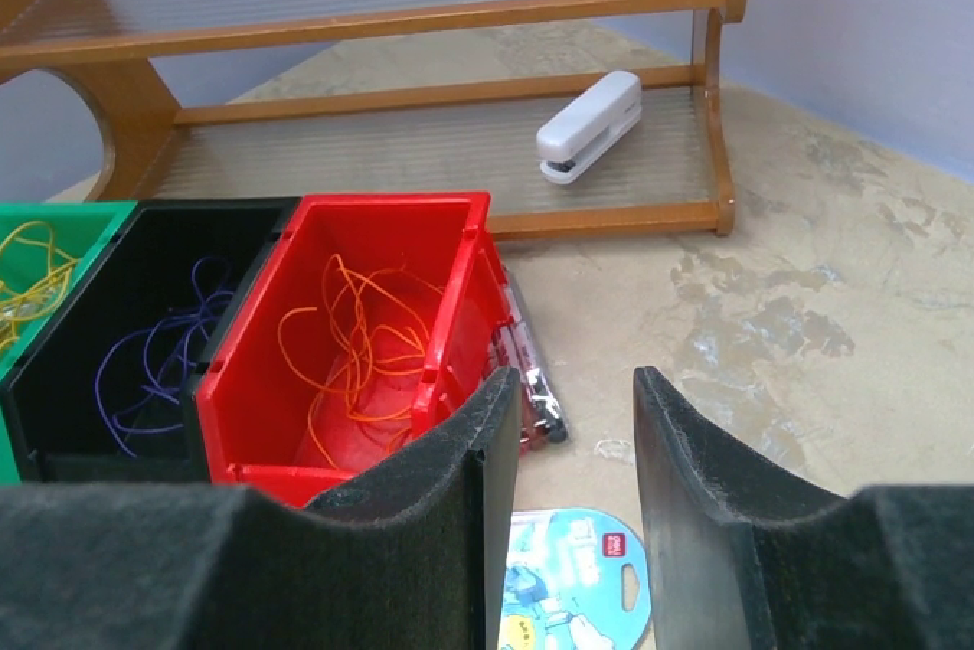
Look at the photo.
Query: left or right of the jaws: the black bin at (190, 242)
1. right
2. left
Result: 2
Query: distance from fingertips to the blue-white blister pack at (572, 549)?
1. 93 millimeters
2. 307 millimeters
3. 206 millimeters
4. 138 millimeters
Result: 3
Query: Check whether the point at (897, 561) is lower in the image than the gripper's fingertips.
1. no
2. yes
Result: 2
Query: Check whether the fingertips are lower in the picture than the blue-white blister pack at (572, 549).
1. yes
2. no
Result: 2
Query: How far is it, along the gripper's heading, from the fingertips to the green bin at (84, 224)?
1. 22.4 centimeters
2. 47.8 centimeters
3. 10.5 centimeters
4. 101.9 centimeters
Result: 1
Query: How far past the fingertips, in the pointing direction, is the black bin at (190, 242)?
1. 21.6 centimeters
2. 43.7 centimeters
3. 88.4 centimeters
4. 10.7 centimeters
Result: 1
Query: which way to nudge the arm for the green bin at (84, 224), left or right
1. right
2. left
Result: 2
